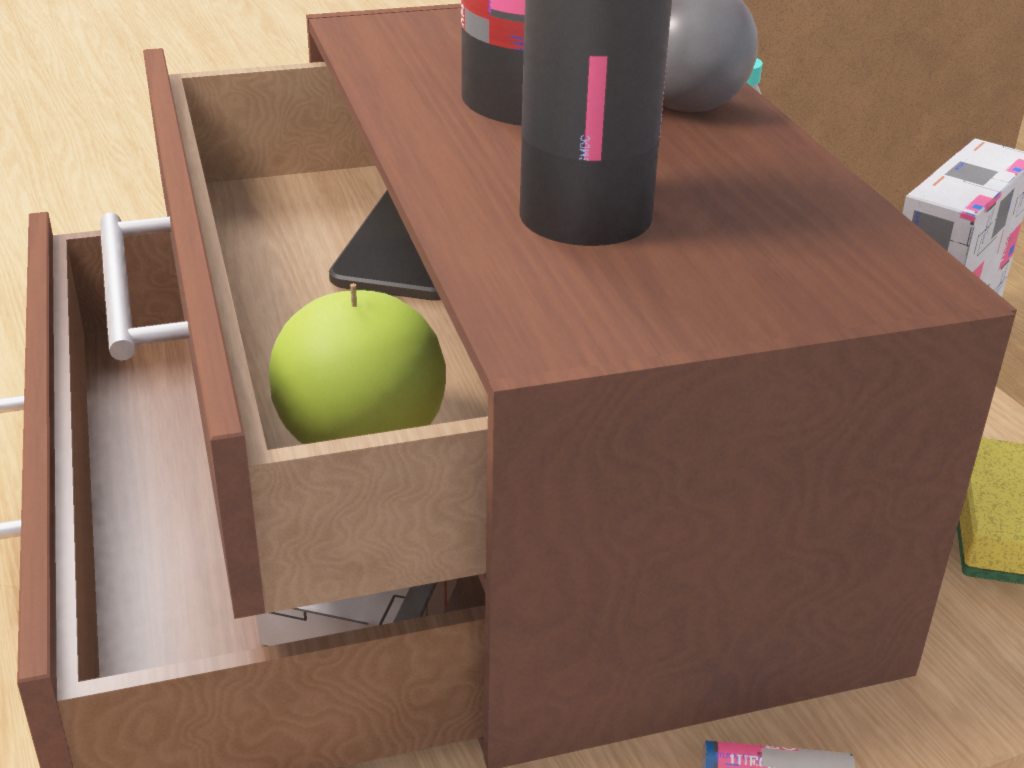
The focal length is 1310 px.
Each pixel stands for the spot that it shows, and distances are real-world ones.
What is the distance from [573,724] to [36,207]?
674 millimetres

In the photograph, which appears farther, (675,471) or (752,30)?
(752,30)

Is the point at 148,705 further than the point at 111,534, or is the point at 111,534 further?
the point at 111,534

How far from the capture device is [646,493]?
0.519 meters

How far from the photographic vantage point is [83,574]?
0.607m

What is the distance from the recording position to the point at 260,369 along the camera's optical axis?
0.653m

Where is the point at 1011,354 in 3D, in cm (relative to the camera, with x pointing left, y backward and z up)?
(-83.1, -217.3, 4.9)

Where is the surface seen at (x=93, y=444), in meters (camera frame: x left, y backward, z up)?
(0.244, -0.762, -0.035)

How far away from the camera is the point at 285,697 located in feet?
1.780

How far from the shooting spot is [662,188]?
0.615m

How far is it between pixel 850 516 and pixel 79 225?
2.242ft

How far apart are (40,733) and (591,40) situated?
1.141ft

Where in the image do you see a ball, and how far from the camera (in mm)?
[708, 53], 648 mm

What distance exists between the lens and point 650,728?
601mm

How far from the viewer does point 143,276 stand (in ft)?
2.795

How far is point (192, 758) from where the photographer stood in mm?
546

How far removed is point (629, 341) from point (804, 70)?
4.799ft

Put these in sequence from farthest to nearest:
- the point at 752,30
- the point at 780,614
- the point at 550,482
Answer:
the point at 752,30, the point at 780,614, the point at 550,482
